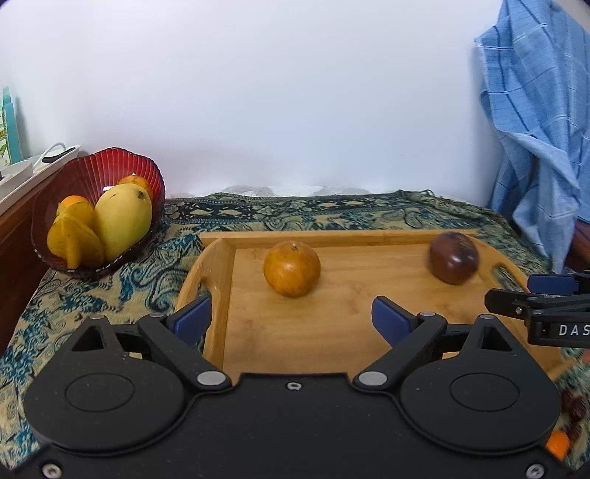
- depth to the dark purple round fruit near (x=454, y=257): 10.1 inches
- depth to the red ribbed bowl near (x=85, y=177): 13.6 inches
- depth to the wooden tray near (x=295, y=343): 8.4 inches
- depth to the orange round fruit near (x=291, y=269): 9.3 inches
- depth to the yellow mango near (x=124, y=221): 10.7 inches
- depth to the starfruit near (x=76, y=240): 9.1 inches
